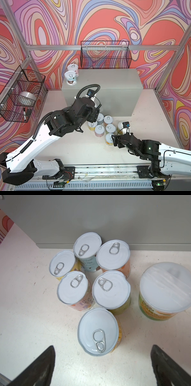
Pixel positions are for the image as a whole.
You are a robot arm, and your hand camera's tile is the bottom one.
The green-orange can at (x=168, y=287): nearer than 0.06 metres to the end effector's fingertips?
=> nope
